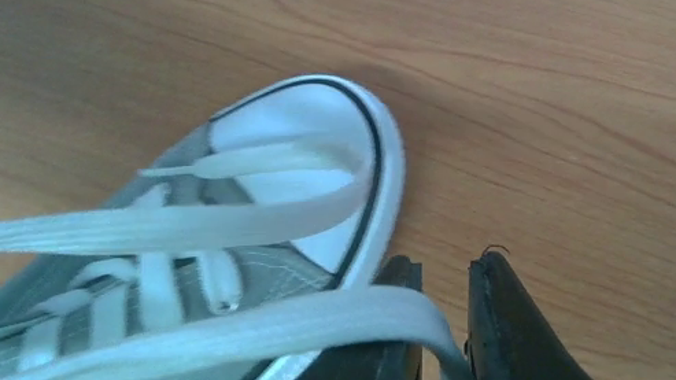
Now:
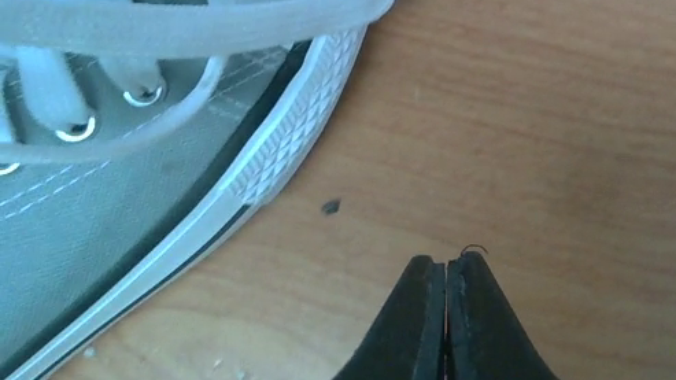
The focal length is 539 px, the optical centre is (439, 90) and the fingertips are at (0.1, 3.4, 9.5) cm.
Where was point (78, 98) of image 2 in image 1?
[179, 312]
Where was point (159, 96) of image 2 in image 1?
[234, 308]
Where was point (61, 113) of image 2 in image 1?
[164, 321]
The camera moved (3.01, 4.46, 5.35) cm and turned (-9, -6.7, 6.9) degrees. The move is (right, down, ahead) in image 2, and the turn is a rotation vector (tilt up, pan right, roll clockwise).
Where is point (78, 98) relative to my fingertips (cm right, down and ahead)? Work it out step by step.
Match in image 1: (179, 312)
Lens distortion: small
Without the rotation = (179, 312) rotated by (9, 6.7, -6.9) degrees = (284, 234)
Shift in x = 284 − 78 = 206 px
Pixels from centre = 284 − 439 = -155 px
Depth = (focal length × move right − pixels from centre × move ahead) ÷ shift = (539 × 3.01 − (-155) × 5.35) ÷ 206 = (1622.39 − (-829.25)) ÷ 206 = 2451.64 ÷ 206 = 11.9 cm
Right of the camera = (x − centre x) × depth ÷ focal length = (78 − 439) × 11.9 ÷ 539 = -8.0 cm
Down from the camera = (y − centre y) × depth ÷ focal length = (98 − 90) × 11.9 ÷ 539 = 0.2 cm
Offset = (right, down, depth) − fingertips = (-8.0, 0.2, 11.9) − (0.1, 3.4, 9.5) = (-8.1, -3.2, 2.4) cm
Would closing now pinch that exact spot? no
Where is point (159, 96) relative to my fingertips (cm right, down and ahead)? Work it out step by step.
Match in image 1: (234, 308)
Lens distortion: small
Without the rotation = (234, 308) rotated by (9, 6.7, -6.9) degrees = (332, 227)
Shift in x = 332 − 159 = 173 px
Pixels from centre = 332 − 439 = -107 px
Depth = (focal length × move right − pixels from centre × move ahead) ÷ shift = (539 × 3.01 − (-107) × 5.35) ÷ 173 = (1622.39 − (-572.45)) ÷ 173 = 2194.84 ÷ 173 = 12.7 cm
Right of the camera = (x − centre x) × depth ÷ focal length = (159 − 439) × 12.7 ÷ 539 = -6.6 cm
Down from the camera = (y − centre y) × depth ÷ focal length = (96 − 90) × 12.7 ÷ 539 = 0.1 cm
Offset = (right, down, depth) − fingertips = (-6.6, 0.1, 12.7) − (0.1, 3.4, 9.5) = (-6.7, -3.3, 3.2) cm
Would closing now pinch that exact spot? no
